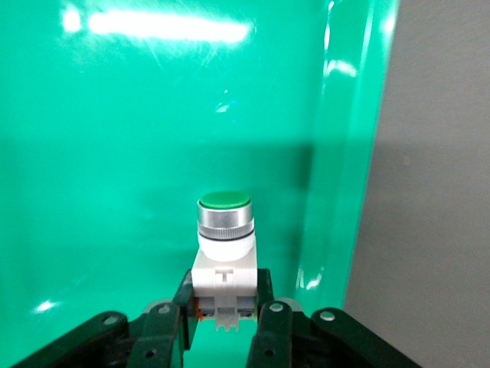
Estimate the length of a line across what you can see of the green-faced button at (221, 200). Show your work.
Actual span: about 2.4 cm
Edge pixels: (200, 200), (249, 200)
Span in the image = 249 - 200 = 49 px
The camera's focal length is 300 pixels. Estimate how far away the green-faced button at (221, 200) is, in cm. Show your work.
Distance from the camera = focal length * actual span / span in the image = 300 * 2.4 / 49 = 14.7 cm
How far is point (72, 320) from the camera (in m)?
0.226
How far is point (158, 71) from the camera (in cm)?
17.3
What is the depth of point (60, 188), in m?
0.193
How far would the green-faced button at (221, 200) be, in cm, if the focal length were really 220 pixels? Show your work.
Distance from the camera = focal length * actual span / span in the image = 220 * 2.4 / 49 = 10.8 cm
